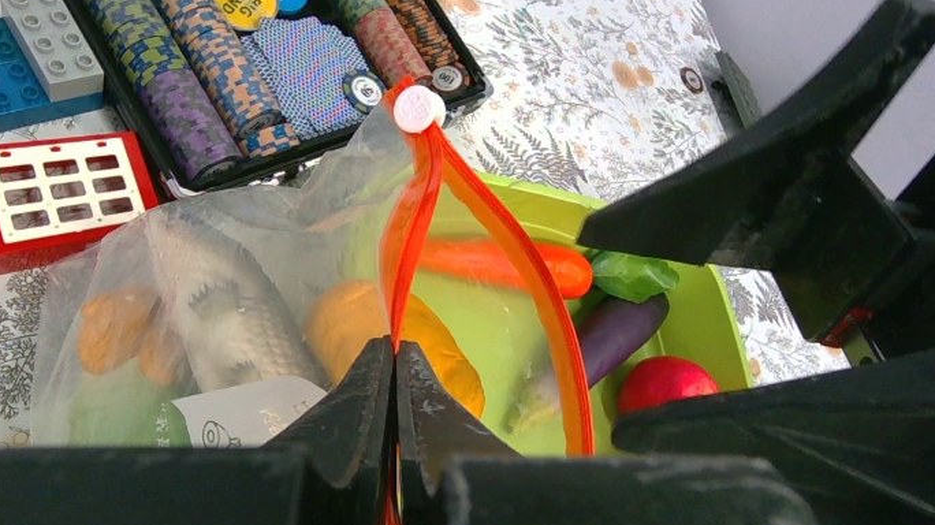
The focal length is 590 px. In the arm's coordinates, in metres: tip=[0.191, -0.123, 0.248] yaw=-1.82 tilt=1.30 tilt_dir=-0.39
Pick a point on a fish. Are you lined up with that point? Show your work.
Fish: at (231, 319)
Spot straight below the gripper: (209, 449)
Error right in the picture ≈ -0.022 m, ignoring height (the point only appears right of the landing spot because of the viewpoint)
Error up in the picture ≈ 0.036 m
Picture right, in the arm's axes = (cos(yaw), sin(yaw)) = (cos(-1.82), sin(-1.82)) = (-0.247, -0.969)
Picture up, in the arm's axes = (-sin(yaw), cos(yaw)) = (0.969, -0.247)
Move = error right × picture right + error up × picture up = -0.022 × (-0.247, -0.969) + 0.036 × (0.969, -0.247) = (0.040, 0.012) m
Target = tip + move = (0.191, -0.123) + (0.040, 0.012) = (0.231, -0.111) m
Distance to move = √(0.040² + 0.012²) = 0.042 m
Lined up (within 0.02 m)? 0.042 ≥ 0.02, so no
